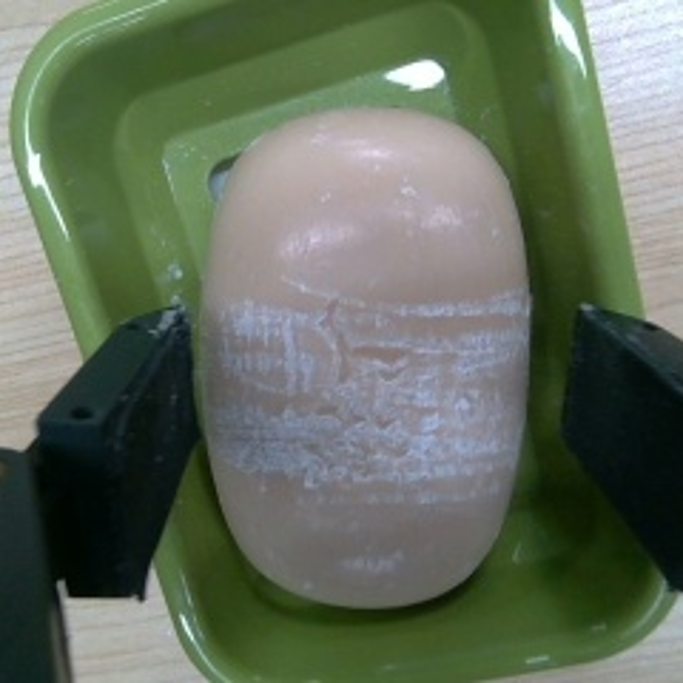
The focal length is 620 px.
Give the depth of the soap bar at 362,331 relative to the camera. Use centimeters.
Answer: Approximately 8.6cm.
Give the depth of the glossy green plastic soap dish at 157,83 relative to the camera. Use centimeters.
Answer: Approximately 11.6cm.
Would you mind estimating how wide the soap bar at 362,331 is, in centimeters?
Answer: About 4.8cm, judging by the image.
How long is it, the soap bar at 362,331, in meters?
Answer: It's 0.075m long.
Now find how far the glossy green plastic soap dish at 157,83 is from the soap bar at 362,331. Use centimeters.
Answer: 6.7cm or so.
